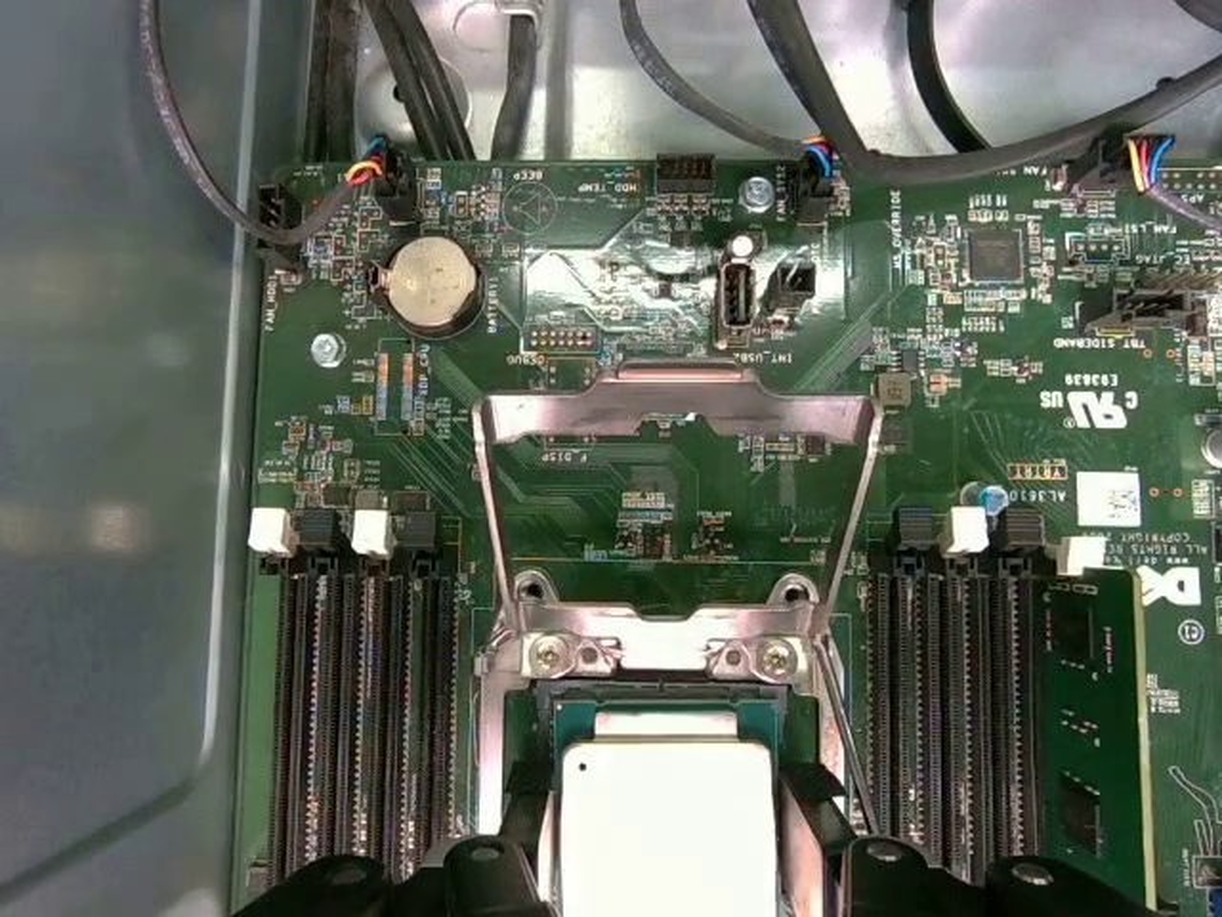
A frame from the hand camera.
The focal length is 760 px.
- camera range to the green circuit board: 0.163 metres
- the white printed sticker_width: 0.013 metres
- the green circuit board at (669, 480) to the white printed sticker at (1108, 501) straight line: 0.093 metres
